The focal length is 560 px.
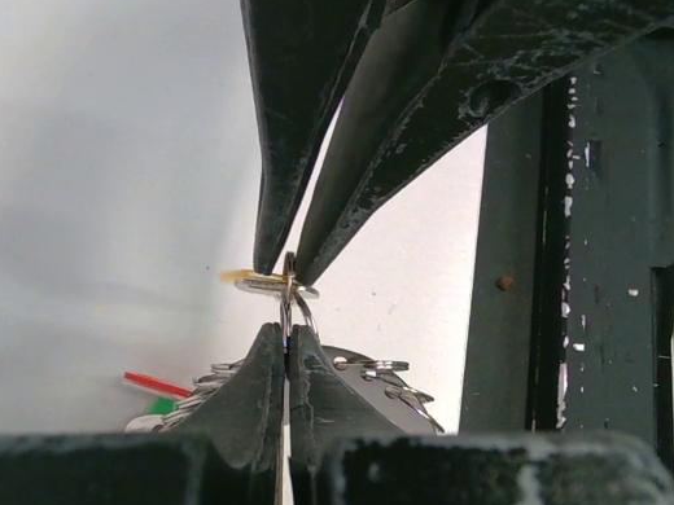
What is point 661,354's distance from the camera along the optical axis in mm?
254

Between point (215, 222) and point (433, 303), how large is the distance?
0.107 metres

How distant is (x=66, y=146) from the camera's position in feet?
0.880

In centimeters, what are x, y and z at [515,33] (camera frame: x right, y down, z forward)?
(2.5, -3.1, 8.1)

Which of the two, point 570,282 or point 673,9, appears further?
point 570,282

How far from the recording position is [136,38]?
0.296 m

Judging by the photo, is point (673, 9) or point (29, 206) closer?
point (673, 9)

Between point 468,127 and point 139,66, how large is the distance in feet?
0.779

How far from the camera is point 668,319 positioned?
259 millimetres

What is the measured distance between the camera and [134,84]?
285 millimetres

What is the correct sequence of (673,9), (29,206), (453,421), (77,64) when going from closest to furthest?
(673,9) → (453,421) → (29,206) → (77,64)

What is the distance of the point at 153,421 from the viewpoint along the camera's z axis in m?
0.223

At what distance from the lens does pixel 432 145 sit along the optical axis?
10.8cm

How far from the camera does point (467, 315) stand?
25.3 cm

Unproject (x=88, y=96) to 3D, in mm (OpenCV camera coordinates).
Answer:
(-128, -80, 280)

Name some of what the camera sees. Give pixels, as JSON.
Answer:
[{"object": "keyring", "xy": [289, 286]}, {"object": "yellow-headed key", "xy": [239, 276]}]

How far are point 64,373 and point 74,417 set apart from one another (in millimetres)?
19

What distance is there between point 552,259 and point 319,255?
17.1cm
